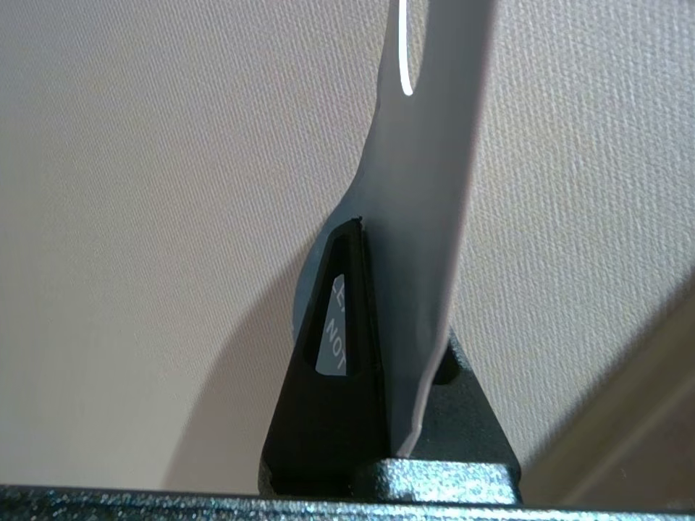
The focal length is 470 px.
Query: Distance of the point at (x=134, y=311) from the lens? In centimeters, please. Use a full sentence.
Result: Relative to the camera, the point at (x=134, y=311) sits at a depth of 17.4cm.
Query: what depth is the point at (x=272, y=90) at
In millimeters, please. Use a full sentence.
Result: From the viewpoint of this photo, the point at (x=272, y=90) is 122mm away.
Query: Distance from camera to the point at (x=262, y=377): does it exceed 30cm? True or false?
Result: False
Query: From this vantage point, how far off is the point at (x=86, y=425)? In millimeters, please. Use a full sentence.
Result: The range from the camera to the point at (x=86, y=425) is 219mm.
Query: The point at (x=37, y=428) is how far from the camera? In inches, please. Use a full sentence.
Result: The z-distance from the camera to the point at (x=37, y=428) is 9.6in.
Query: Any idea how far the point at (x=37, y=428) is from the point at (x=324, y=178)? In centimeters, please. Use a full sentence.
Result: The point at (x=37, y=428) and the point at (x=324, y=178) sit about 23.1cm from each other.
